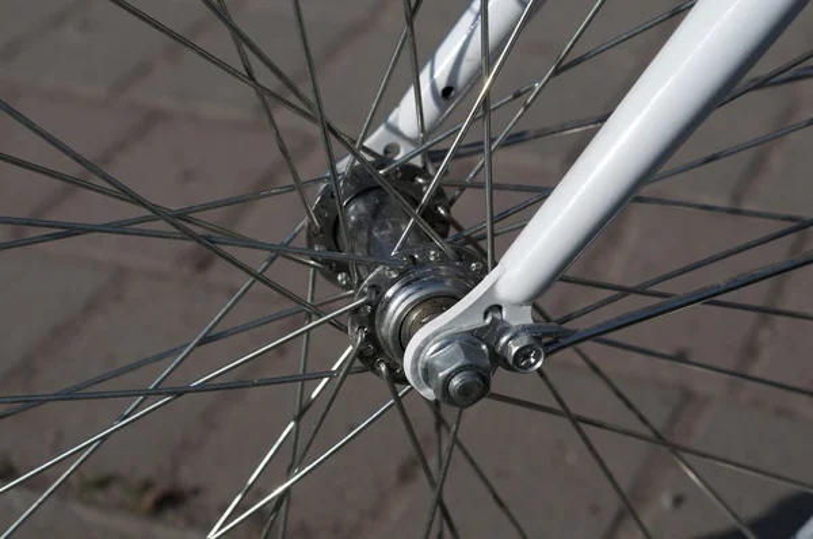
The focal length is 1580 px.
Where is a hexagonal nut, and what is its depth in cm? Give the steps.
Position in the image: (458, 370)
Edge pixels: (454, 336), (462, 406)
Size in the image = √((462 - 454)² + (406 - 336)²) = 70 px
Physical size ≈ 1.8 cm
Distance = focal length × physical size / size in the image = 1580 × 1.8 / 70 = 40.6 cm
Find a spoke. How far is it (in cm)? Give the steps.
Position in the image: (592, 119)
Edge pixels: (401, 160), (812, 75)
Size in the image = √((812 - 401)² + (160 - 75)²) = 420 px
Physical size ≈ 12.6 cm
Distance = focal length × physical size / size in the image = 1580 × 12.6 / 420 = 47.4 cm
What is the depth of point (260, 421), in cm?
64.8
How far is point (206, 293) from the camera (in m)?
0.712
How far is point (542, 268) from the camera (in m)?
0.386
